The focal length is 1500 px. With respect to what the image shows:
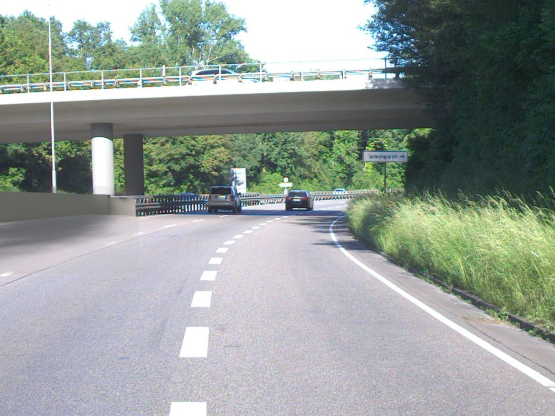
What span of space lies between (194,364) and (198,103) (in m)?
66.3

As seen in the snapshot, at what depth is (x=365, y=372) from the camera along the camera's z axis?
41.5ft

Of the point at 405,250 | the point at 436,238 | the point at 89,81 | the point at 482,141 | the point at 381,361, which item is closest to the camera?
the point at 381,361

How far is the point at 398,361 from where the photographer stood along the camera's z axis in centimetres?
1337

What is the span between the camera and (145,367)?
1270 cm

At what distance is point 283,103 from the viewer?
256ft

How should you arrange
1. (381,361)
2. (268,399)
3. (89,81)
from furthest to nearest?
(89,81) → (381,361) → (268,399)

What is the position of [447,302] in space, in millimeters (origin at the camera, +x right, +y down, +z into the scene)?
(2295, 1270, 20225)

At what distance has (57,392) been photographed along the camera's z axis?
11.1 m

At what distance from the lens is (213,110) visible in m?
79.0

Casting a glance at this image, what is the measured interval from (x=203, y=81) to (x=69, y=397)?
217 ft

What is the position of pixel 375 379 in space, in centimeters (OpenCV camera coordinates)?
(79, 137, 1214)

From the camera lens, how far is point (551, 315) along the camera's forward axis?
16826 millimetres

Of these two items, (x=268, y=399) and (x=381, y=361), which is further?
(x=381, y=361)

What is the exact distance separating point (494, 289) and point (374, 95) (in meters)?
56.9

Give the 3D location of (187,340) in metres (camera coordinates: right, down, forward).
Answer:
(-0.90, 1.31, 14.96)

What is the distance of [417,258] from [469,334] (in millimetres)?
15279

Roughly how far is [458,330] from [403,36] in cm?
5061

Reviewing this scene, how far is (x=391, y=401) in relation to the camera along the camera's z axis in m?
10.9

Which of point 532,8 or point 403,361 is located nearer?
point 403,361

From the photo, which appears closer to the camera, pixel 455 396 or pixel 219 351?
pixel 455 396

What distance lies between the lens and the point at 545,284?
57.7 feet

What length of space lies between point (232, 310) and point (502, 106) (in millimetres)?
33887
